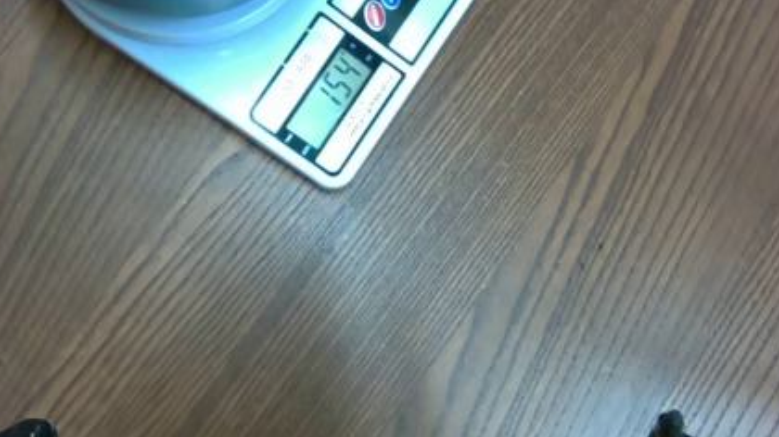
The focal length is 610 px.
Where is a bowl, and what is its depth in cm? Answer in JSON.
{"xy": [180, 2], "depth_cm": 24.3}
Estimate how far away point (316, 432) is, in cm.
31.9
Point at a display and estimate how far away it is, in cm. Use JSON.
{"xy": [329, 99], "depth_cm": 31.2}
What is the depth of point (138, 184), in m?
0.32
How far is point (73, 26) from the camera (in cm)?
32.1
